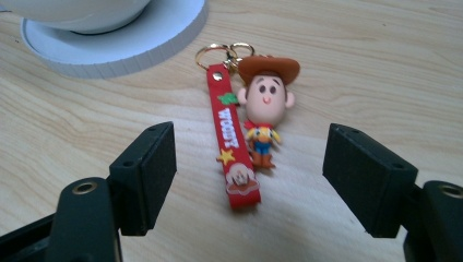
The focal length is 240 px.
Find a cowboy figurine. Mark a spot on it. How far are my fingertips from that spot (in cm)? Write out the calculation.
Where the fingertips would meet: pixel (249, 144), depth ≈ 11.2 cm
Cowboy figurine: pixel (269, 73), depth ≈ 15.0 cm
Forward = object depth - fingertip depth = 15.0 - 11.2 = 3.8 cm
Right of the fingertips ≈ 1.5 cm
Down from the fingertips ≈ -4.3 cm
Straight-line distance = √(forward² + right² + down²) = √(3.8² + 1.5² + (-4.3)²) = 5.9 cm
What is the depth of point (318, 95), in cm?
17.1
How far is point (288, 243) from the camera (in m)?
0.12
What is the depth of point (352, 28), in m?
0.21
